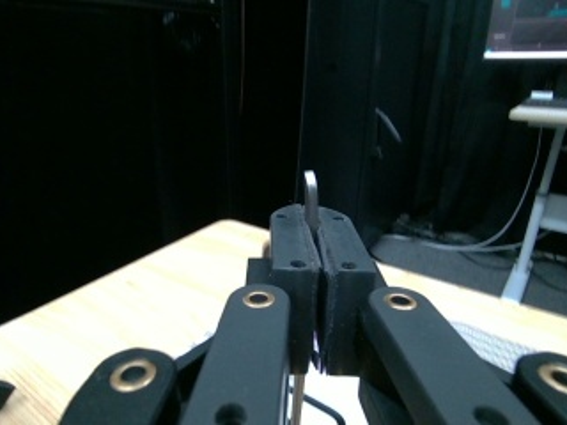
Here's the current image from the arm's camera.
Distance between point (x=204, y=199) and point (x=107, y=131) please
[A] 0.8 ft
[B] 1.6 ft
B
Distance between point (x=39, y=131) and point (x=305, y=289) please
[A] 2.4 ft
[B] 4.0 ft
B
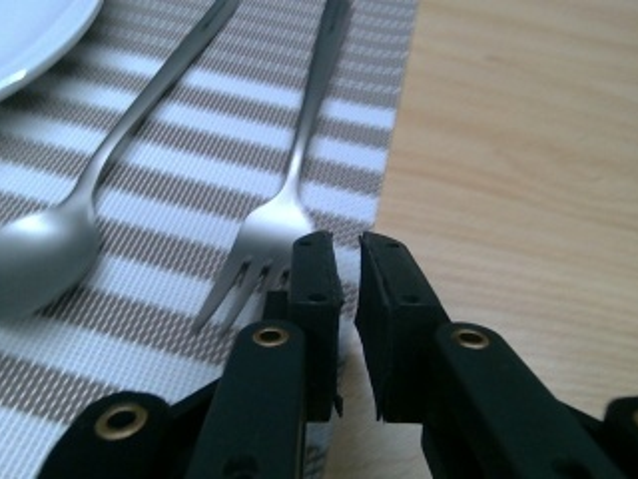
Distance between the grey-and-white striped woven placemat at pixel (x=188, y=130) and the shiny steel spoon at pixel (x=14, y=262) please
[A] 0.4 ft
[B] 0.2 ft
B
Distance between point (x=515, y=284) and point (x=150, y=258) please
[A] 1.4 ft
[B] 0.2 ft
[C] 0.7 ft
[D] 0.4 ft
D
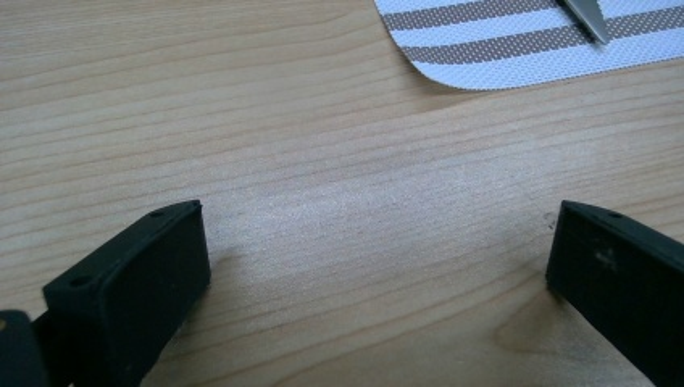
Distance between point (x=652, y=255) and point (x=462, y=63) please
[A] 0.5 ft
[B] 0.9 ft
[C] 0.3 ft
C
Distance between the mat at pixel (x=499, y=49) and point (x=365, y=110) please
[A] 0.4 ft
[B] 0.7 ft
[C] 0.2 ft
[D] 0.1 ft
C
